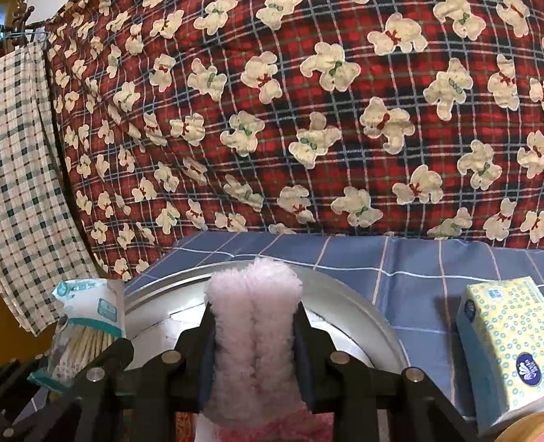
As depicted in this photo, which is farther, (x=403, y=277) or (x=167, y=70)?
(x=167, y=70)

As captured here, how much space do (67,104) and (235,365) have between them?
83.4 centimetres

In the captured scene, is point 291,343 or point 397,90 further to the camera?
point 397,90

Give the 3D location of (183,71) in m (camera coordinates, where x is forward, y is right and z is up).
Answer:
(0.356, -0.142, 0.256)

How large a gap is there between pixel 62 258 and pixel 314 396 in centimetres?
88.8

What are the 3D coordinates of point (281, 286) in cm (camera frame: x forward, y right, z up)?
(10.8, 0.4, -2.8)

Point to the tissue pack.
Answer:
(515, 343)

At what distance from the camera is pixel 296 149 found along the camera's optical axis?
35.3 cm

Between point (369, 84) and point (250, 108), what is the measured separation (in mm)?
172

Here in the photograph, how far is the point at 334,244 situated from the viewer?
0.377 metres

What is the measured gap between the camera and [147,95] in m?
0.401

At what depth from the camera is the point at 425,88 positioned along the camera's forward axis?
0.244 m

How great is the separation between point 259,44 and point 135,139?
369 mm

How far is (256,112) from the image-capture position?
1.142 feet

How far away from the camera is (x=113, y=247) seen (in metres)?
0.669

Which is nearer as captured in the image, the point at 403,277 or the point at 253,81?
the point at 403,277

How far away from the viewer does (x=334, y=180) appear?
356mm

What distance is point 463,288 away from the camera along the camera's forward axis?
23.4 centimetres
